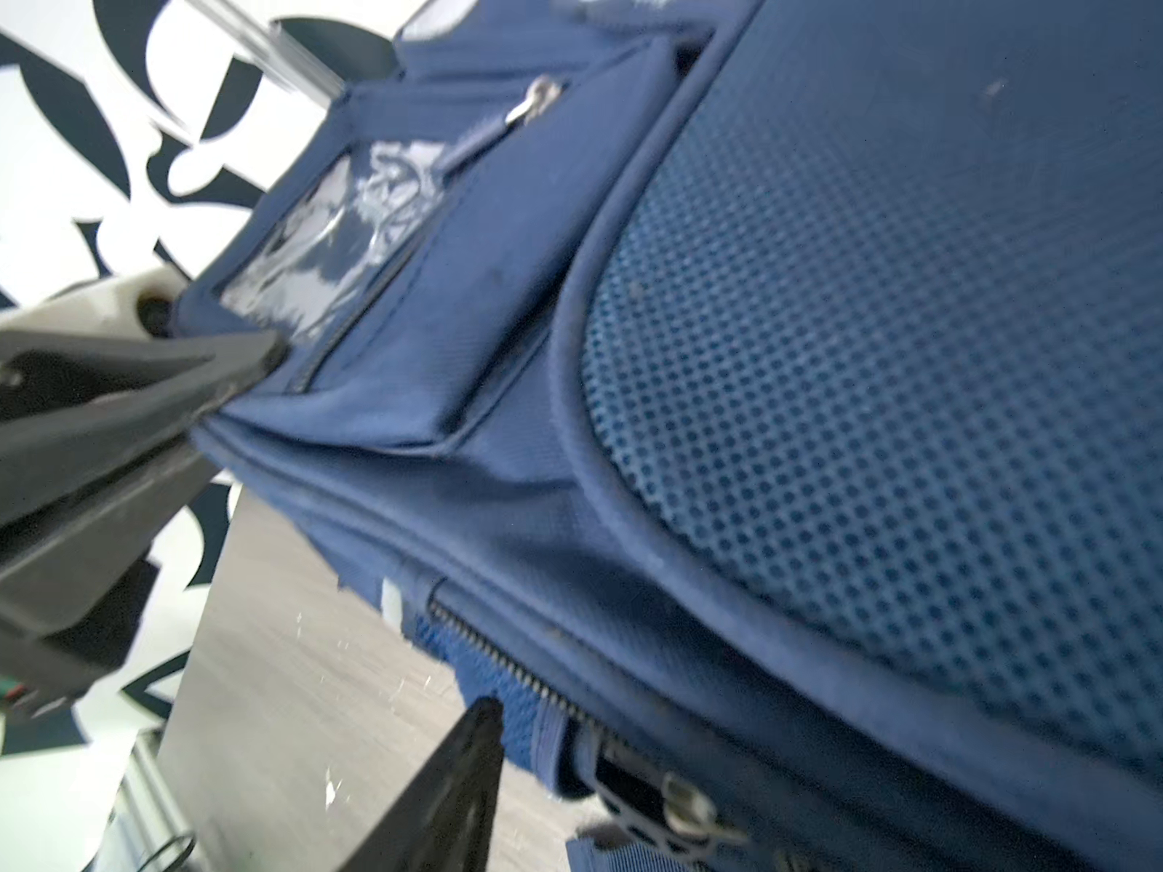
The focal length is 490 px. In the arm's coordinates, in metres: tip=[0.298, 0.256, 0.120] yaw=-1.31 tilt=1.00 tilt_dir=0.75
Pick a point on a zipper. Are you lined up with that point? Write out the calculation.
Zipper: at (473, 143)
Going straight down, the gripper lands at: (809, 682)
Offset right in the picture ≈ -0.056 m
Offset up in the picture ≈ 0.167 m
Picture right, in the arm's axes = (cos(yaw), sin(yaw)) = (cos(-1.31), sin(-1.31)) = (0.258, -0.966)
Picture up, in the arm's axes = (-sin(yaw), cos(yaw)) = (0.966, 0.258)
Move = offset right · picture right + offset up · picture up = -0.056 · (0.258, -0.966) + 0.167 · (0.966, 0.258) = (0.147, 0.097) m
New position = tip + move = (0.298, 0.256) + (0.147, 0.097) = (0.445, 0.353) m
Distance to move = √(0.147² + 0.097²) = 0.176 m
Lined up (within 0.02 m)? 0.176 ≥ 0.02, so no
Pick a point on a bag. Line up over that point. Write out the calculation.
Bag: at (813, 392)
Going straight down, the gripper lands at: (809, 682)
Offset right in the picture ≈ 0.048 m
Offset up in the picture ≈ 0.042 m
Picture right, in the arm's axes = (cos(yaw), sin(yaw)) = (cos(-1.31), sin(-1.31)) = (0.258, -0.966)
Picture up, in the arm's axes = (-sin(yaw), cos(yaw)) = (0.966, 0.258)
Move = offset right · picture right + offset up · picture up = 0.048 · (0.258, -0.966) + 0.042 · (0.966, 0.258) = (0.053, -0.036) m
New position = tip + move = (0.298, 0.256) + (0.053, -0.036) = (0.351, 0.220) m
Distance to move = √(0.053² + (-0.036)²) = 0.064 m
Lined up before moving (within 0.02 m)? 0.064 ≥ 0.02, so no
